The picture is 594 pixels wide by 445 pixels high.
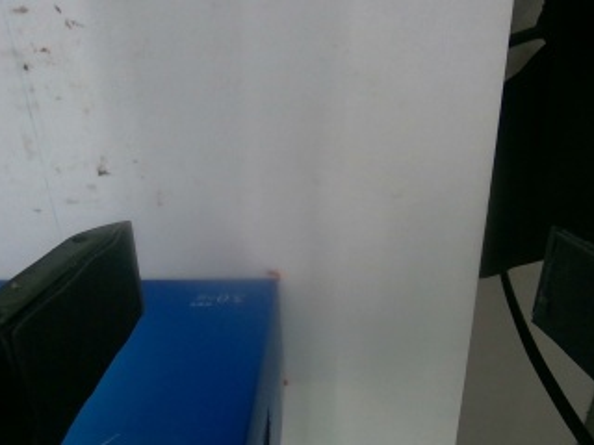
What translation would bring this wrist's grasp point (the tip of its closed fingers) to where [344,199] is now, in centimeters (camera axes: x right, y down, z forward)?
(2.1, -2.2, 15.3)

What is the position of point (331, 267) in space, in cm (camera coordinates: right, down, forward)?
(2.4, 3.2, 28.2)

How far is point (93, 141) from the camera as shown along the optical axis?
0.849ft

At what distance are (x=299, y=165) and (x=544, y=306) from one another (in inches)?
7.32

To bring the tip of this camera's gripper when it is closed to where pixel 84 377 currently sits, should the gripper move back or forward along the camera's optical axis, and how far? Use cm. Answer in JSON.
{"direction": "back", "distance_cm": 4.0}

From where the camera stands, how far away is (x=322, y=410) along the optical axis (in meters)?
0.32

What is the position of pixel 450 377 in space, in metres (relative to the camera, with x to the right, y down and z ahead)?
(0.118, 0.120, 0.309)

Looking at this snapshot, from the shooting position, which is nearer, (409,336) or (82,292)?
(82,292)

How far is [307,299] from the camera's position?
0.29 m

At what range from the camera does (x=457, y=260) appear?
277 millimetres

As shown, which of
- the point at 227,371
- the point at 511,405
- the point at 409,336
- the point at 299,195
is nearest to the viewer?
the point at 227,371

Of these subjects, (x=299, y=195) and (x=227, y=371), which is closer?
(x=227, y=371)

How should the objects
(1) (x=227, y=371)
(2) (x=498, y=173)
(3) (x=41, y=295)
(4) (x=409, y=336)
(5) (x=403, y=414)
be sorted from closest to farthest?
(3) (x=41, y=295) < (1) (x=227, y=371) < (4) (x=409, y=336) < (5) (x=403, y=414) < (2) (x=498, y=173)

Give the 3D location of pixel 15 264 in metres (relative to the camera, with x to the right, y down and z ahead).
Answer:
(-0.205, 0.030, 0.290)

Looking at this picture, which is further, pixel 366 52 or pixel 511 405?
pixel 511 405

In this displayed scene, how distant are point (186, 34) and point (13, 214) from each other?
17.4cm

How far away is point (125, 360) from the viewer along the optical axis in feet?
0.67

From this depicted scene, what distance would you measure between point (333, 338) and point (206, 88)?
0.644 ft

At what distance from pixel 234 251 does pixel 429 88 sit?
0.16 meters

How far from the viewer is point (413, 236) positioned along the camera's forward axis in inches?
10.72

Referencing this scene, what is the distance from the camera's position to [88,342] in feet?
0.24

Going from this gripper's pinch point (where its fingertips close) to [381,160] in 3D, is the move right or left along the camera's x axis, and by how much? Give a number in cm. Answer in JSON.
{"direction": "right", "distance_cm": 4.4}

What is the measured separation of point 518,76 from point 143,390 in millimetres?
447

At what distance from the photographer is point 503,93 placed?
1.370 ft

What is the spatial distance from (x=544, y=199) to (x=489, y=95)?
198 millimetres

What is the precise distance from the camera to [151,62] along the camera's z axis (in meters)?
0.24

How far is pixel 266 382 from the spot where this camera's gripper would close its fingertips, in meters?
0.13
